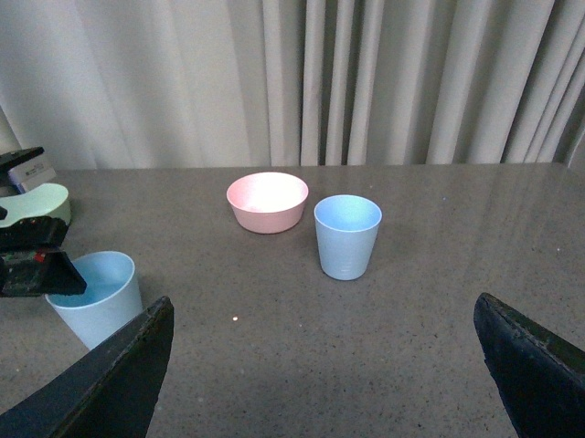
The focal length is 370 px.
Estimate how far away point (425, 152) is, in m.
0.726
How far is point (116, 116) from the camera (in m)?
0.655
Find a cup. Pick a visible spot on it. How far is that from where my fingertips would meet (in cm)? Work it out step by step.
Where the fingertips would meet: at (321, 304), depth ≈ 10.0 cm
Cup: at (348, 219), depth ≈ 45.5 cm
Forward = object depth - fingertip depth = 45.5 - 10.0 = 35.5 cm
Right of the fingertips ≈ 6.2 cm
Down from the fingertips ≈ -2.7 cm
Straight-line distance = √(forward² + right² + down²) = √(35.5² + 6.2² + (-2.7)²) = 36.1 cm
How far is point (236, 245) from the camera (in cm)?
49.8
